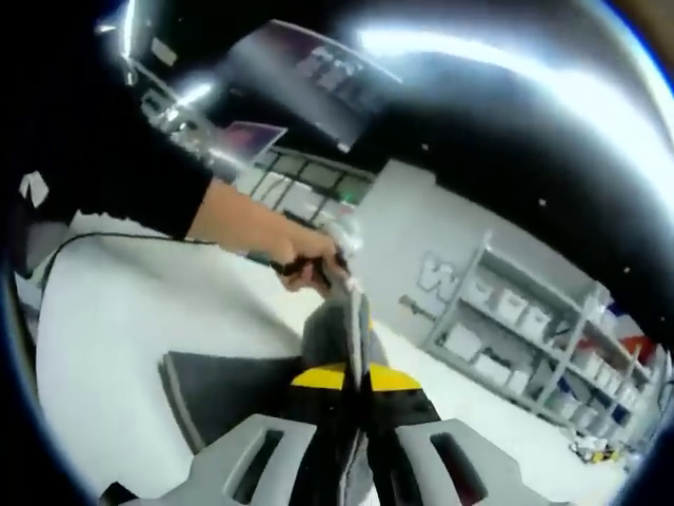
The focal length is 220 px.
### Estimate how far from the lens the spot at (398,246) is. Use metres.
2.851 metres

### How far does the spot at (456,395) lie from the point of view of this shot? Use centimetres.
52.7 centimetres

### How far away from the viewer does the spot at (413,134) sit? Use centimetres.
246.7 centimetres

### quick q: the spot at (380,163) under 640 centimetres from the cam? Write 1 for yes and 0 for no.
1

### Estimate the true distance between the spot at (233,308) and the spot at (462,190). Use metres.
3.128 metres

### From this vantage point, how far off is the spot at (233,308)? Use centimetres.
33.4 centimetres

